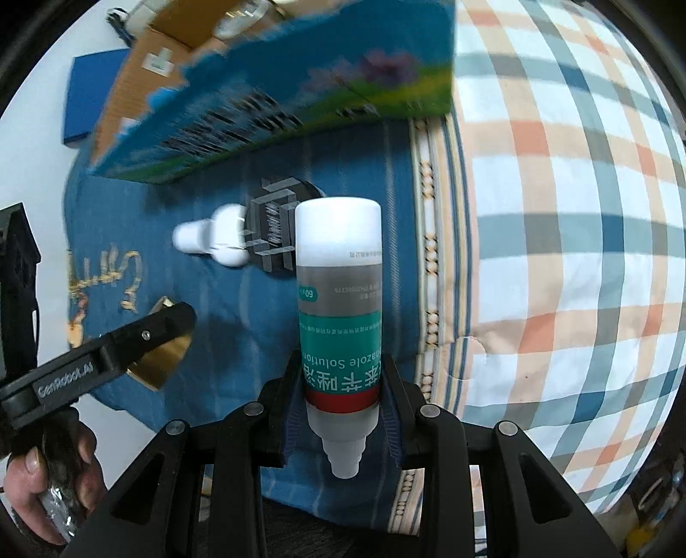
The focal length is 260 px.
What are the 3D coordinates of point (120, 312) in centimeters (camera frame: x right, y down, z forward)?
(-38.5, 4.1, 34.1)

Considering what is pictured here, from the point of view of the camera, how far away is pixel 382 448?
204 mm

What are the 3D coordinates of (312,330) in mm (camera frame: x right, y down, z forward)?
(-10, 15, 95)

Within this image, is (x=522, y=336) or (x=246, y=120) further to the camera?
(x=522, y=336)

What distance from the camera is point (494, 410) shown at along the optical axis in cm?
16.9

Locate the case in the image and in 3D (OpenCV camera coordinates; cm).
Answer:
(214, 238), at (-10.8, -4.3, 20.4)

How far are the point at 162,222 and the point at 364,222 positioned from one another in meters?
0.294

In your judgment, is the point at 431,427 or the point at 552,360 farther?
the point at 552,360

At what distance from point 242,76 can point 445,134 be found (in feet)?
0.456

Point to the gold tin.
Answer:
(160, 365)

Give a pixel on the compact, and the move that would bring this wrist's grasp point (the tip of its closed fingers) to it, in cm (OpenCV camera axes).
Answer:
(274, 227), offset (-4.8, -8.0, 5.0)

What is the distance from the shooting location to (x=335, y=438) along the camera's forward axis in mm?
102

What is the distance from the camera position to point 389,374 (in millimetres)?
101

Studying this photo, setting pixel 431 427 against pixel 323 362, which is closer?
pixel 431 427

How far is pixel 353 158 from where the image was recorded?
0.179 m

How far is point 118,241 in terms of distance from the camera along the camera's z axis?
12.46 inches

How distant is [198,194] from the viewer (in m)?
0.236

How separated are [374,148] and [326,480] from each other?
0.321 metres

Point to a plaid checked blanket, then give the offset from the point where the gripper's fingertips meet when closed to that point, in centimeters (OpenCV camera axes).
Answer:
(557,214), offset (15.3, -9.0, 0.6)

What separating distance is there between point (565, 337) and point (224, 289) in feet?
0.982

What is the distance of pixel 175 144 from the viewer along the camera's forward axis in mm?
140
